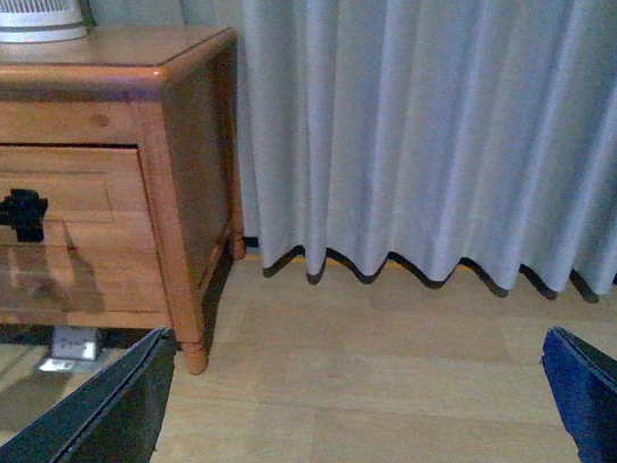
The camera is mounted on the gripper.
distance the spot at pixel column 321, row 183 to the pleated grey curtain @ column 443, row 111 (cm) ... 26.5
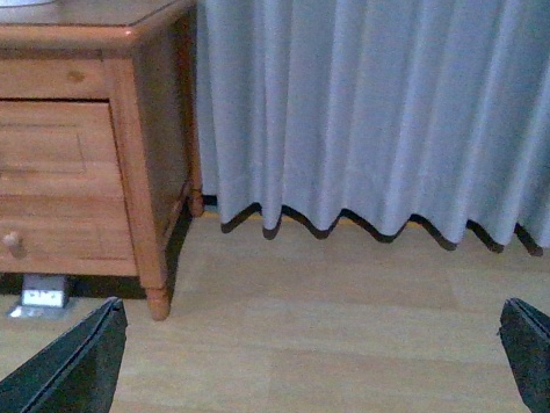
distance the grey curtain @ column 424, row 79 to the spot at pixel column 492, row 6 (cm) ... 15.3
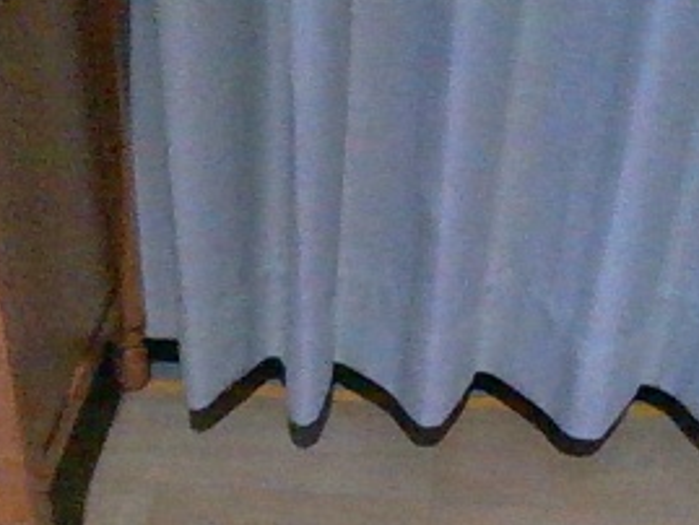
distance the spot at pixel column 318, row 198 to the spot at pixel column 469, row 401 (cm) ... 33.7
